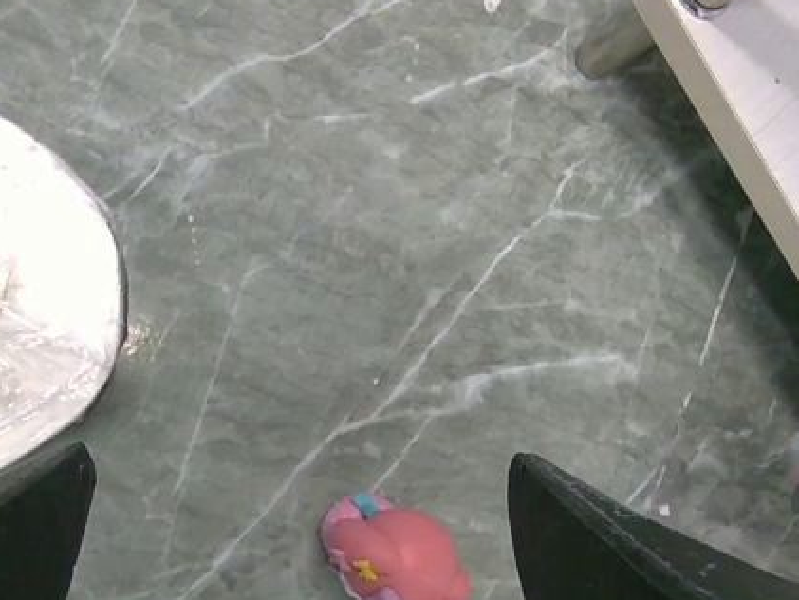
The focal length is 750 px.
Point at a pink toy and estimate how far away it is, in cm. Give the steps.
Position in the image: (393, 555)
Endpoints: (353, 595), (440, 524)
Size in the image = sqrt((440 - 353)^2 + (595 - 524)^2) = 112 px
Actual size ≈ 4.1 cm
Distance from the camera = focal length * actual size / size in the image = 750 * 4.1 / 112 = 27.5 cm
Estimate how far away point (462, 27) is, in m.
0.34
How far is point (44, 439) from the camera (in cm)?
17.8
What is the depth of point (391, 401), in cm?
32.1
